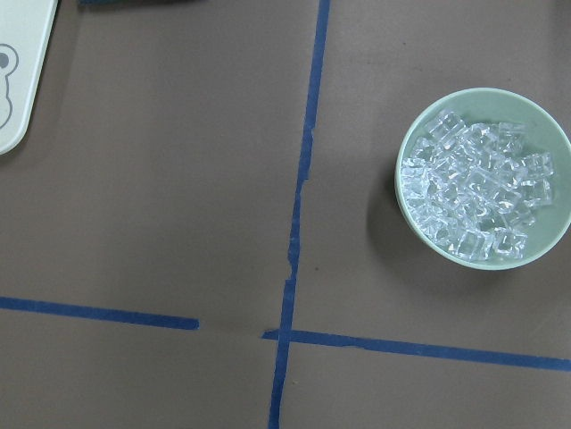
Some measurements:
Q: How distant is the spot at pixel 127,44 from the spot at pixel 271,194?
1: 190 millimeters 2: 114 millimeters
A: 1
Q: If I drew a straight line from the spot at pixel 370,96 to the spot at pixel 51,374, how long would it be?
1: 361 millimeters 2: 151 millimeters 3: 98 millimeters 4: 234 millimeters
A: 1
Q: What's the distance from my viewpoint to the spot at pixel 51,374?
1: 341 millimeters 2: 206 millimeters
A: 1
Q: Depth to the spot at pixel 370,96, please.
1: 370 millimeters 2: 93 millimeters 3: 147 millimeters 4: 233 millimeters
A: 1
Q: Estimate the distance from the camera to the spot at pixel 460,329.
1: 720 millimeters 2: 243 millimeters 3: 349 millimeters 4: 501 millimeters
A: 3
Q: Estimate the distance from the camera to the spot at pixel 271,194.
1: 565 millimeters 2: 1395 millimeters 3: 359 millimeters 4: 888 millimeters
A: 3
Q: What depth would a depth sensor at the camera report for the spot at pixel 127,44?
1: 373 millimeters 2: 129 millimeters 3: 219 millimeters
A: 1
Q: If I drew a straight line from the spot at pixel 136,30 to the spot at pixel 460,329, how long would it be?
1: 705 millimeters 2: 118 millimeters 3: 214 millimeters 4: 388 millimeters
A: 4
